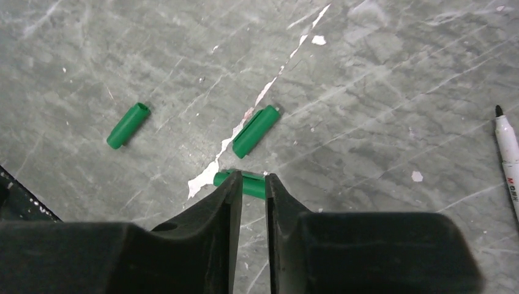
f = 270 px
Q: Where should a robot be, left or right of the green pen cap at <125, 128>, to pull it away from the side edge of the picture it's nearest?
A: Right
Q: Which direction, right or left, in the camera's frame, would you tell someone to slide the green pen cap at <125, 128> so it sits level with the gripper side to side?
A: Right
